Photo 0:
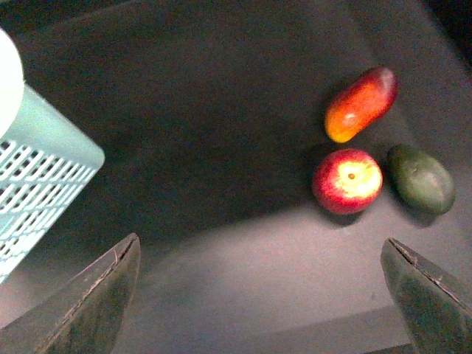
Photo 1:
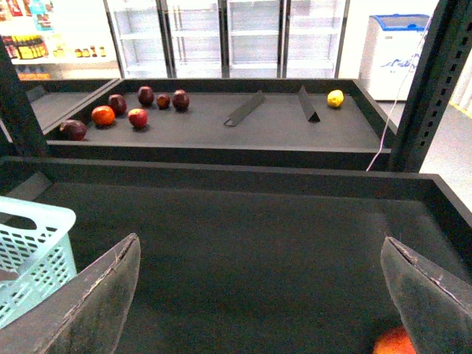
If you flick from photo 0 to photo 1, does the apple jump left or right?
left
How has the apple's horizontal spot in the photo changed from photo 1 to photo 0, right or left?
right
